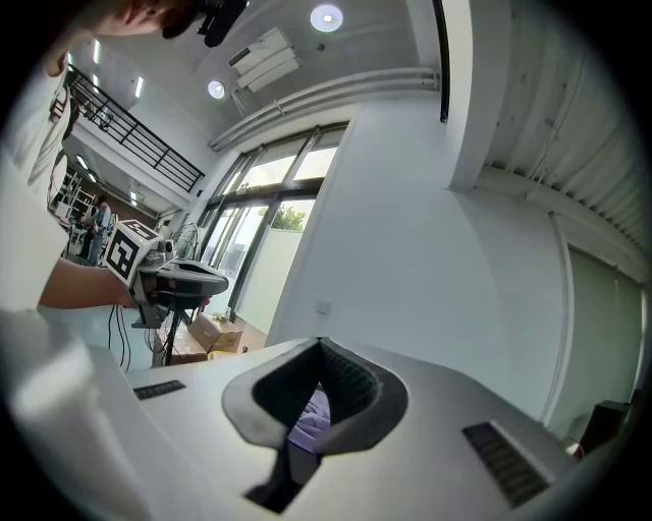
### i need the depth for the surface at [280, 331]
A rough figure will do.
110cm

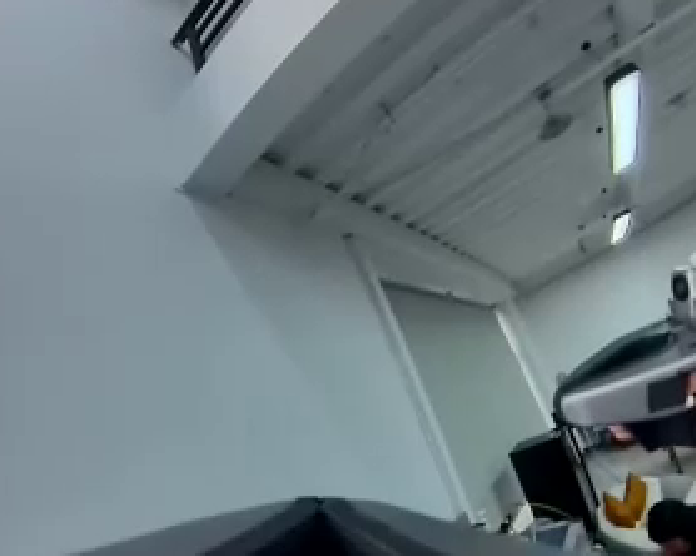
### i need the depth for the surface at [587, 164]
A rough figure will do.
292cm

